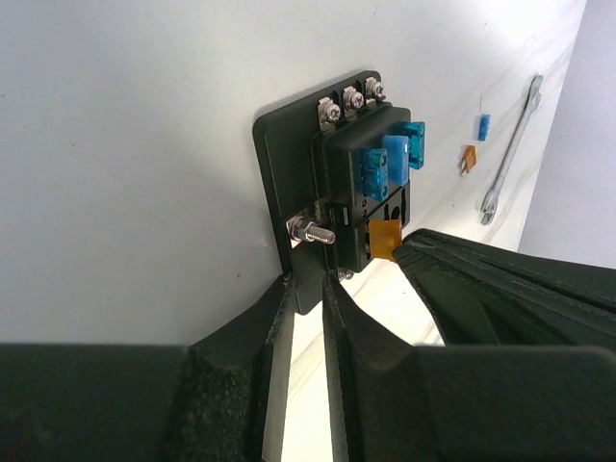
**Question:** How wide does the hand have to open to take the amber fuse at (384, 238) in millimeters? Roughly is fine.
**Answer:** 12

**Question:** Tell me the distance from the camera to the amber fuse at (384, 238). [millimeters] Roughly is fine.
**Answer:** 142

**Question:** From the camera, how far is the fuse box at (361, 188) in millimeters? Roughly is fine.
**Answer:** 129

